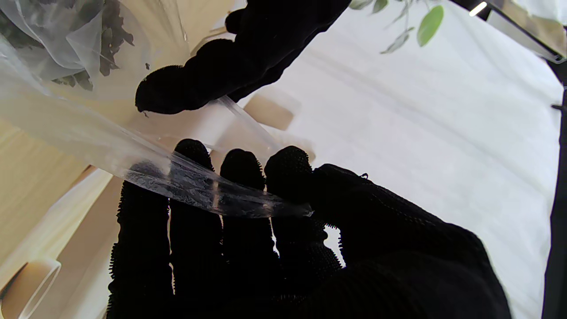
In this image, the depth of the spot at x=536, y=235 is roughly 60 centimetres.
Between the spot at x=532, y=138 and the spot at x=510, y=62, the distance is 30 centimetres.
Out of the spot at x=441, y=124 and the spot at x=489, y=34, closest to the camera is the spot at x=441, y=124.
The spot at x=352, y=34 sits 77 centimetres from the camera.
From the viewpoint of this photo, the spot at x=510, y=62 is 84 centimetres away.
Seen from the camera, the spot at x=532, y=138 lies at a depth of 73 centimetres.
